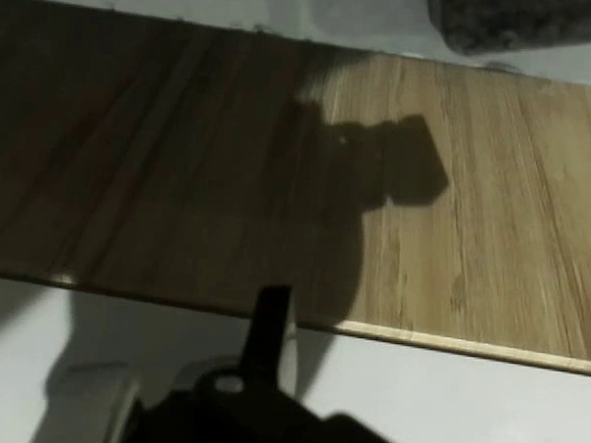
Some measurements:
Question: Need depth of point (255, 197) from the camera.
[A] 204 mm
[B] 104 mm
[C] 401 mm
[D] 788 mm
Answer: C

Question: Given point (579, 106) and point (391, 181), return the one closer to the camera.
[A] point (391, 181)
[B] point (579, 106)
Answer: A

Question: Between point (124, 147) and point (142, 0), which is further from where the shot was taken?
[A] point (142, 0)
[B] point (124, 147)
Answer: B

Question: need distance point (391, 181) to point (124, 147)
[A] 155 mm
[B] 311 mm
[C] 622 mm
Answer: A

